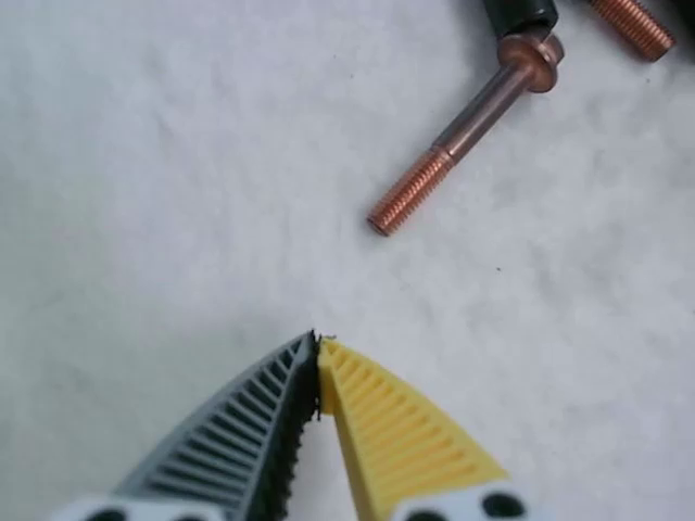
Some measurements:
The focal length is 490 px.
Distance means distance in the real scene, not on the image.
Work out how far the point at (135, 271) is from the point at (490, 284).
Answer: Approximately 10 cm
Can you tell how far the point at (624, 275) is from the camera?
Answer: Approximately 14 cm
I need the actual distance from the point at (534, 137) to the point at (624, 275), not the on-screen one.
Answer: Approximately 5 cm
What is the distance between the camera and the point at (490, 284)?
Answer: Approximately 14 cm
Estimate, in the real 3D scene, the distance from the point at (79, 165) to the point at (365, 177).
Answer: Approximately 9 cm
Tell me the distance from the viewpoint to the point at (135, 271).
Answer: Approximately 15 cm
If I'm looking through this camera, how far away is the point at (365, 177)?
Answer: Approximately 15 cm
